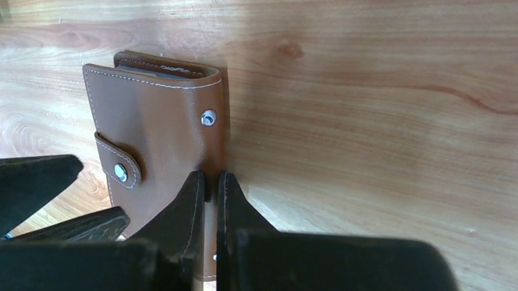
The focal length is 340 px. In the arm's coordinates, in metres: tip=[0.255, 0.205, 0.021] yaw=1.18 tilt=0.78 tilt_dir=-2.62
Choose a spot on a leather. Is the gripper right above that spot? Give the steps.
Leather: pixel (150, 100)
Going straight down, the gripper lands at: (214, 171)
Error right in the picture ≈ -0.019 m
Error up in the picture ≈ 0.035 m
Picture right, in the arm's axes = (cos(yaw), sin(yaw)) = (cos(1.18), sin(1.18)) = (0.381, 0.925)
Picture up, in the arm's axes = (-sin(yaw), cos(yaw)) = (-0.925, 0.381)
Move = error right × picture right + error up × picture up = -0.019 × (0.381, 0.925) + 0.035 × (-0.925, 0.381) = (-0.040, -0.004) m
New position = tip + move = (0.255, 0.205) + (-0.040, -0.004) = (0.215, 0.201) m
Distance to move = √((-0.040)² + (-0.004)²) = 0.040 m
Lined up (within 0.02 m)? 0.040 ≥ 0.02, so no
